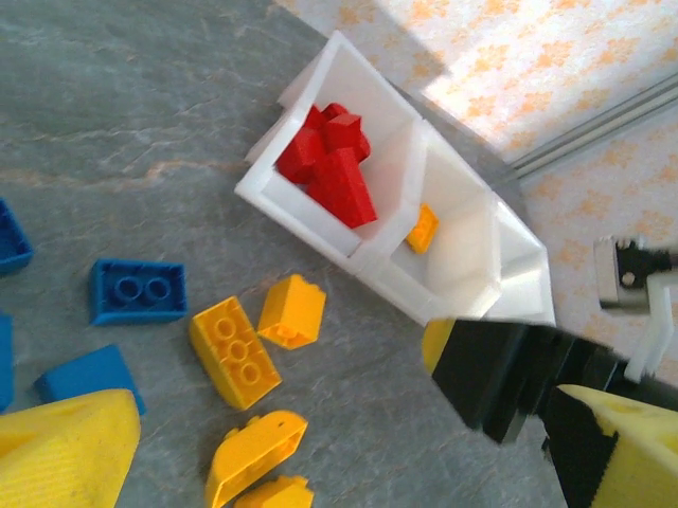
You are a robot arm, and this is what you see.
Query: Relative to the gripper, how far over to the left or right is the blue brick at pixel x=138, y=291 (inches)?
Result: left 4.5
Query: would 11 in of forward travel leave the gripper short of the blue brick at pixel x=138, y=291
(yes/no)
Result: no
